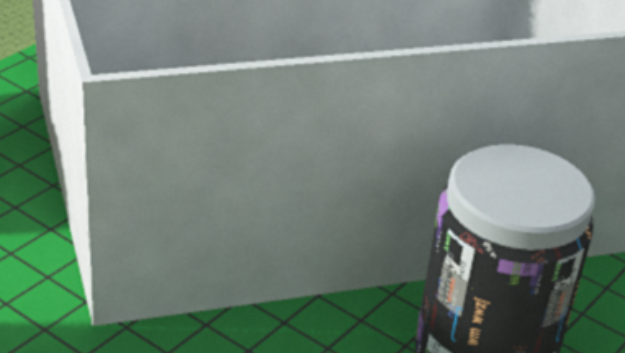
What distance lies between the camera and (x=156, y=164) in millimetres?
690

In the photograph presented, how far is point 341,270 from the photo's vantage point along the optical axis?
2.552ft

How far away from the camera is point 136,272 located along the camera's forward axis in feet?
2.400

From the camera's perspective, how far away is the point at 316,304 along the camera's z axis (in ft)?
2.547

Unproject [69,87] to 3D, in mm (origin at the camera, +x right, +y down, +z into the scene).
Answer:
(-137, -50, 713)

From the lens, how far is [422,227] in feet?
2.546

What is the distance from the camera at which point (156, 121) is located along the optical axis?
2.211ft

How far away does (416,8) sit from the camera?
0.990 m

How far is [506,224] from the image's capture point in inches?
25.34
